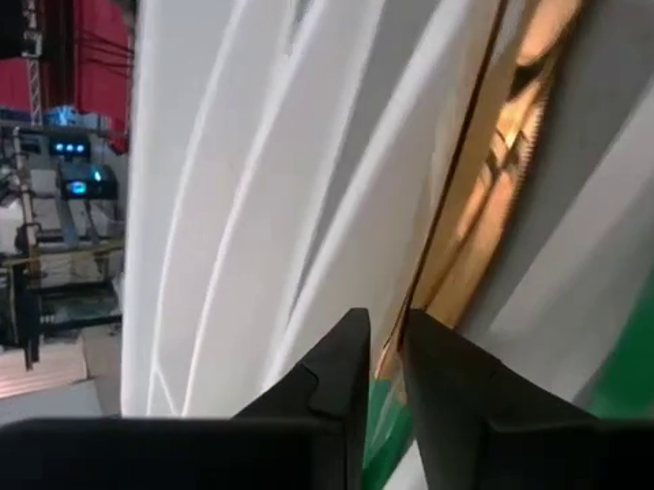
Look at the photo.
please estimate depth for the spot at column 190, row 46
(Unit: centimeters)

Close to 23.9 centimeters.

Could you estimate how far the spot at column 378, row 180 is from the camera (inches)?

Somewhere near 4.9 inches.

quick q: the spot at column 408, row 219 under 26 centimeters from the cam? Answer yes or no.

yes

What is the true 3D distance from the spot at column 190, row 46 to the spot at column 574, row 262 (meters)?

About 0.221 meters.

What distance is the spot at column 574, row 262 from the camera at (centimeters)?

Depth: 9.5 centimeters.

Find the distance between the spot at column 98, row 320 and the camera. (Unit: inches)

150.7 inches.

